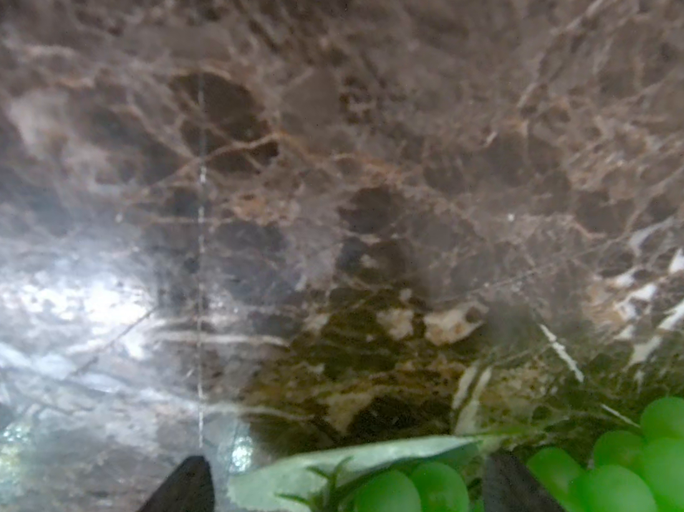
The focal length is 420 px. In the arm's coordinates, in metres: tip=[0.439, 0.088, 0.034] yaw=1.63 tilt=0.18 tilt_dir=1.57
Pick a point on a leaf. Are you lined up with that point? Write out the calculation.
Leaf: pixel (269, 488)
Spot straight below the gripper: (331, 404)
Gap right in the picture: about -0.019 m
Gap up in the picture: about -0.026 m
Picture right, in the arm's axes = (cos(yaw), sin(yaw)) = (cos(1.63), sin(1.63)) = (-0.059, 0.998)
Picture up, in the arm's axes = (-sin(yaw), cos(yaw)) = (-0.998, -0.059)
Move = gap right * picture right + gap up * picture up = -0.019 * (-0.059, 0.998) + (-0.026) * (-0.998, -0.059) = (0.027, -0.017) m
Goal = tip + move = (0.439, 0.088) + (0.027, -0.017) = (0.466, 0.071) m
Length of the move = sqrt(0.027^2 + (-0.017)^2) = 0.032 m
Lined up (within 0.02 m)? 0.032 >= 0.02, so no
